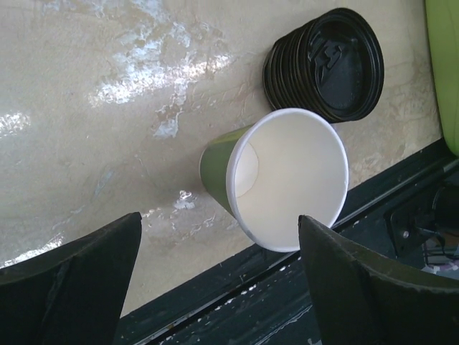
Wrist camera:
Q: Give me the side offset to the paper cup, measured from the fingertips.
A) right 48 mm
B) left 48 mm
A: A
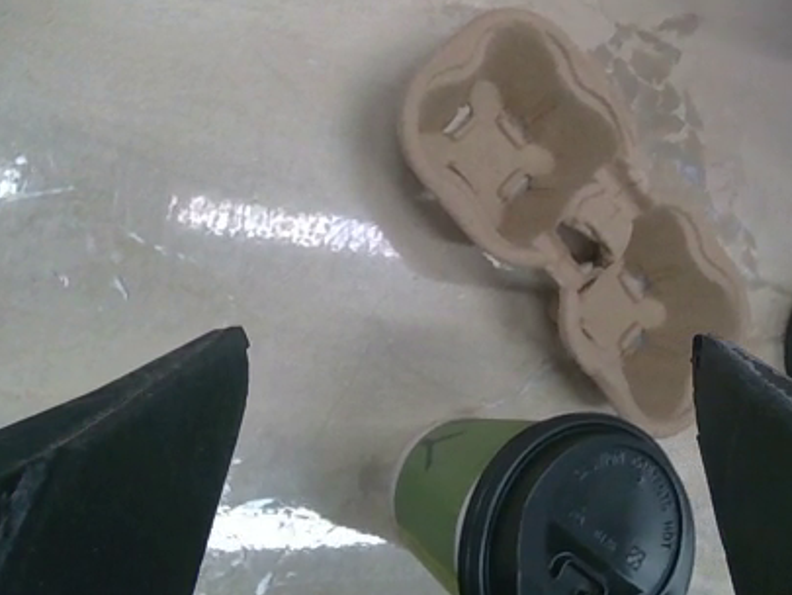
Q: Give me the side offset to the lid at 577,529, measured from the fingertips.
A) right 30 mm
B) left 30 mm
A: A
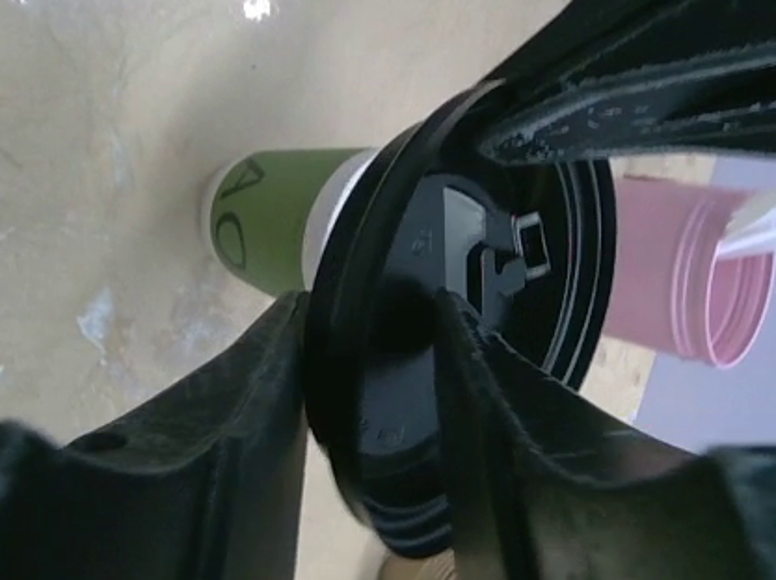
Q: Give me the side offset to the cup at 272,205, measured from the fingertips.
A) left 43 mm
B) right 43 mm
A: A
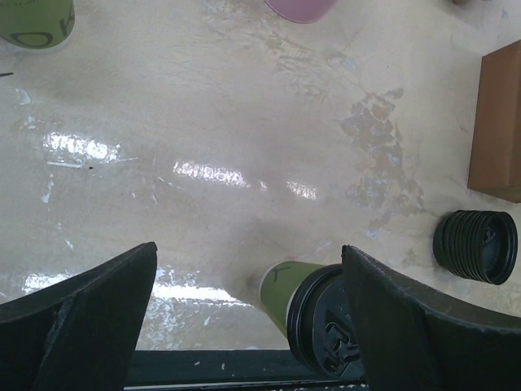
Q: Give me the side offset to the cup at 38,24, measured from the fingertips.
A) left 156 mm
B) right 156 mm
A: A
